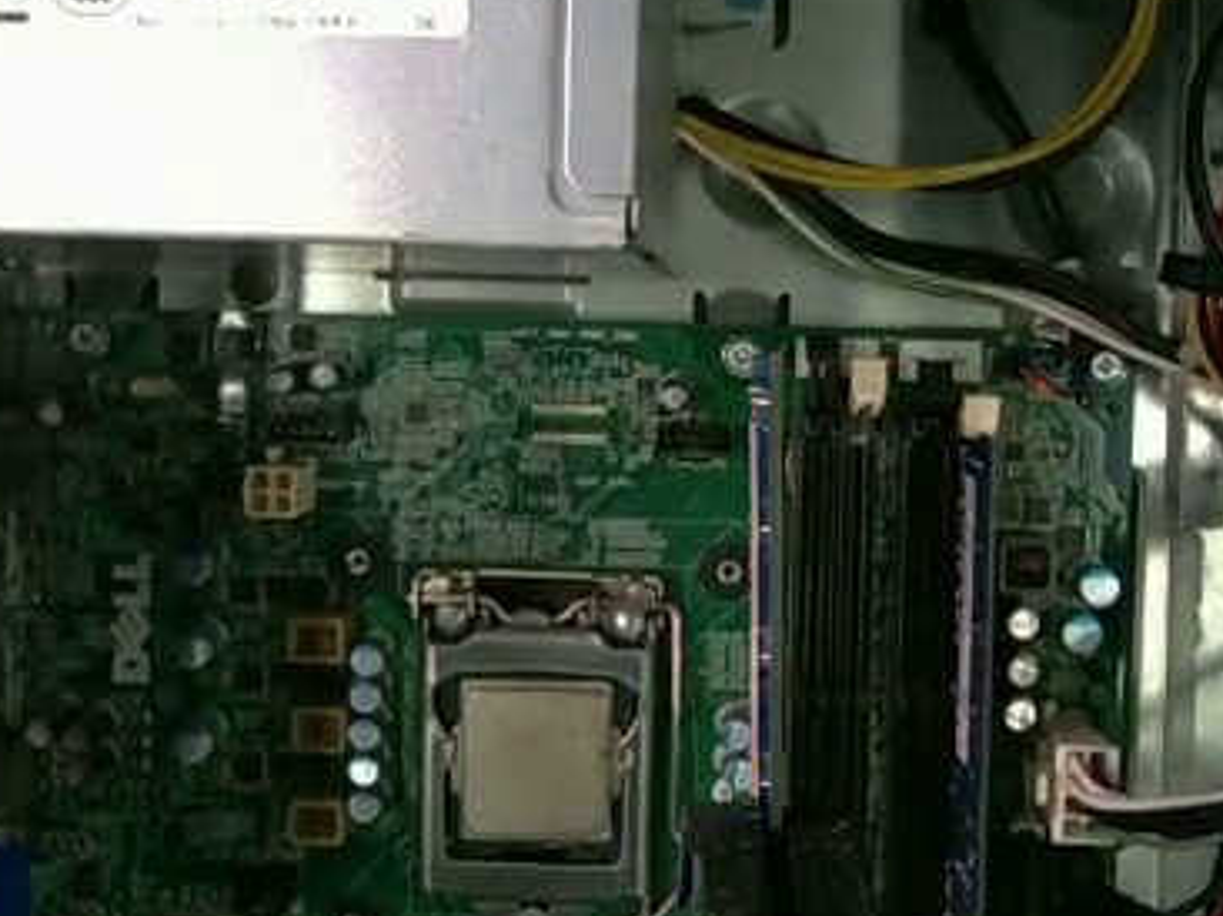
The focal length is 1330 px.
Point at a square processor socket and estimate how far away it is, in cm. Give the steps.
Pixel: (539, 740)
Edge pixels: (531, 843), (537, 679)
Size in pixels = sqrt((537 - 531)**2 + (843 - 679)**2) = 164 px
Physical size ~ 3.3 cm
Depth = focal length * physical size / size in pixels = 1330 * 3.3 / 164 = 26.8 cm
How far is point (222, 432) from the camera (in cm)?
26.7
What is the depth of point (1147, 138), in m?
0.271
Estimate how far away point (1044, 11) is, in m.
0.272
